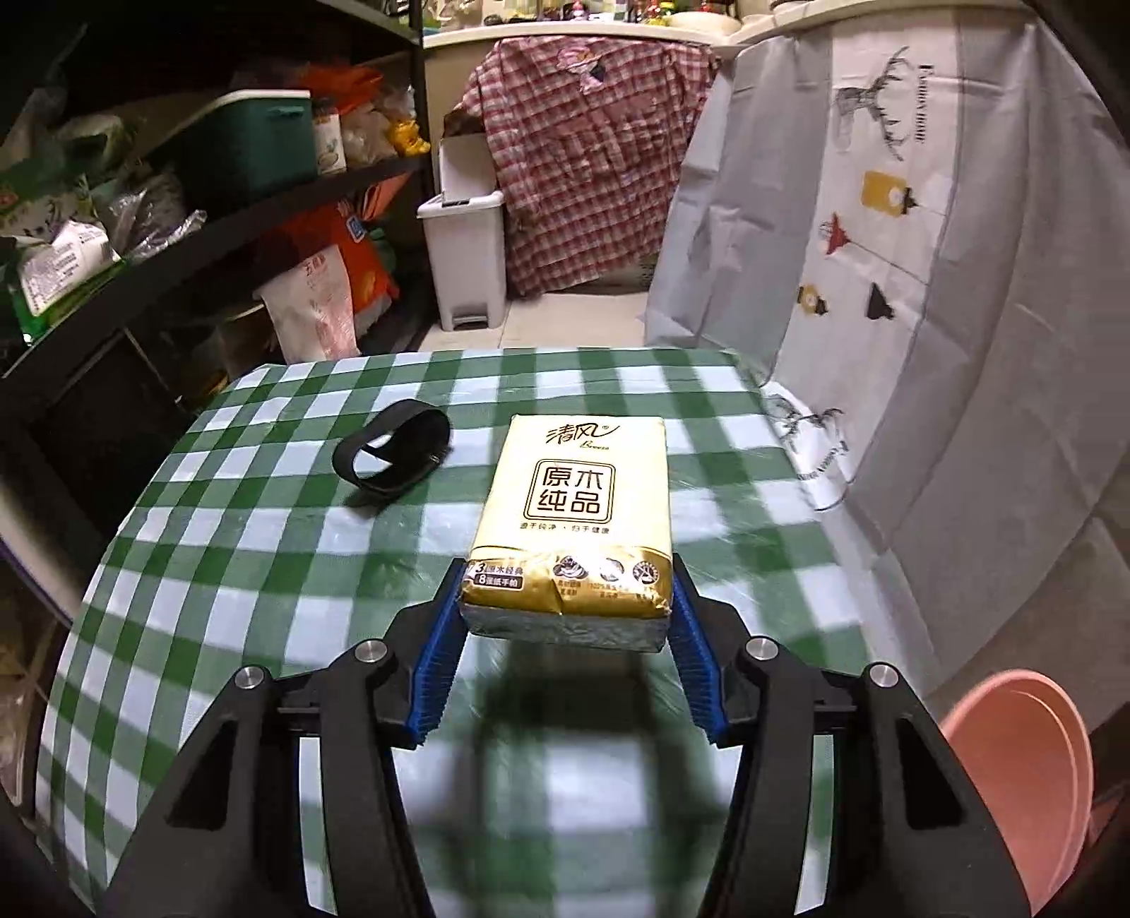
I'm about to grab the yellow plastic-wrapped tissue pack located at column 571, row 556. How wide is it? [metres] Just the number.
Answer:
0.050
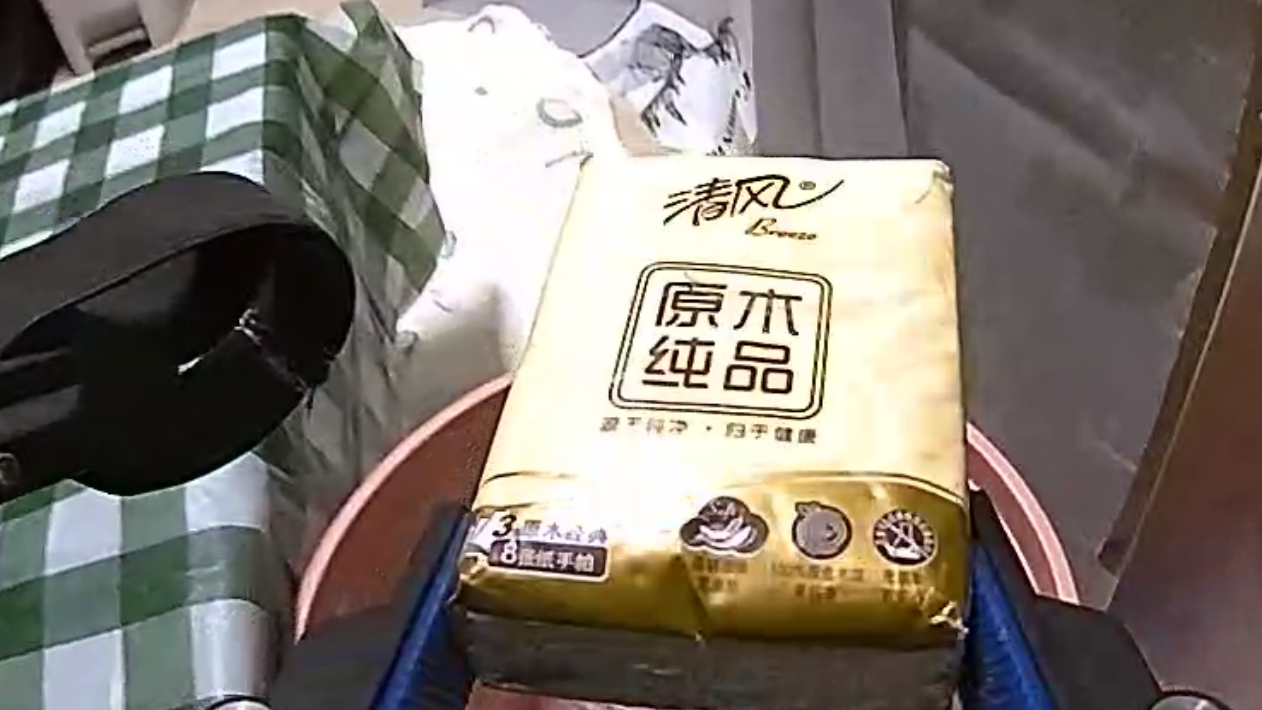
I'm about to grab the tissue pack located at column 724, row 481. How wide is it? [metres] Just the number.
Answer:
0.050
